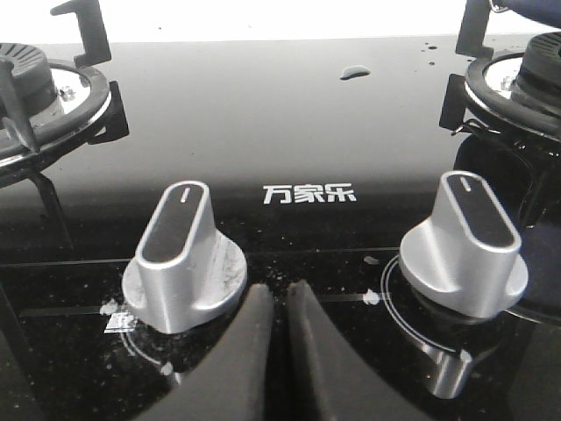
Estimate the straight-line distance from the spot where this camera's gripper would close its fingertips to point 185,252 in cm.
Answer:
3.3

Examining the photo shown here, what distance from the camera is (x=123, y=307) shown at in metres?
0.16

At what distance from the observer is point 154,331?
152mm

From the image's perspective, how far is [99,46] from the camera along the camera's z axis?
34.9 cm

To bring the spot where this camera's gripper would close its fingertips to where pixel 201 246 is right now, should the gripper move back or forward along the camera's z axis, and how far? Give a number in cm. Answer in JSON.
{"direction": "forward", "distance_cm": 2.1}

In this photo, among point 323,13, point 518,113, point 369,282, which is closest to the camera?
point 369,282

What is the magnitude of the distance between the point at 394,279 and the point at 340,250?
26mm

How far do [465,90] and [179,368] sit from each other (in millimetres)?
279

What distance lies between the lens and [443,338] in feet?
0.49

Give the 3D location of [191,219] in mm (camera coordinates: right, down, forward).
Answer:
(-28, 8, 137)

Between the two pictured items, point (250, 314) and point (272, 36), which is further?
point (272, 36)

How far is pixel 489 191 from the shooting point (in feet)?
0.48

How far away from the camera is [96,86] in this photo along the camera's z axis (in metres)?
0.32

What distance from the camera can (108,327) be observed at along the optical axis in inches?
6.10

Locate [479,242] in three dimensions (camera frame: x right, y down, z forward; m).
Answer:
(0.058, 0.014, 0.126)

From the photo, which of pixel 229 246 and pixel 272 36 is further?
pixel 272 36

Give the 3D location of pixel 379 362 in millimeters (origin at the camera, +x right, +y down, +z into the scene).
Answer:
(32, 55, 141)

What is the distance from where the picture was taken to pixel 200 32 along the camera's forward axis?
0.51m

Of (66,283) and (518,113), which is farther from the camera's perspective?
(518,113)

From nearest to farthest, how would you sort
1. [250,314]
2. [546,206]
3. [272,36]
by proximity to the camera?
[250,314] → [546,206] → [272,36]

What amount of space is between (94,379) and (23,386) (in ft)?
0.07

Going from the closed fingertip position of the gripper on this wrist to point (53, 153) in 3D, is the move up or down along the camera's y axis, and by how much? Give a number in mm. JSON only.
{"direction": "up", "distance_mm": 57}

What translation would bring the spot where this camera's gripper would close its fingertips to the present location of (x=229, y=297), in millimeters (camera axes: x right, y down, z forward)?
(-16, 0, 20)

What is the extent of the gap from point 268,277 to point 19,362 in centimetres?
8.9

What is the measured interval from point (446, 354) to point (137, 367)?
0.332 feet

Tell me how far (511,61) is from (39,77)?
34.6 cm

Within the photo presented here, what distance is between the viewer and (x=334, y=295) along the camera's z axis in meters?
0.17
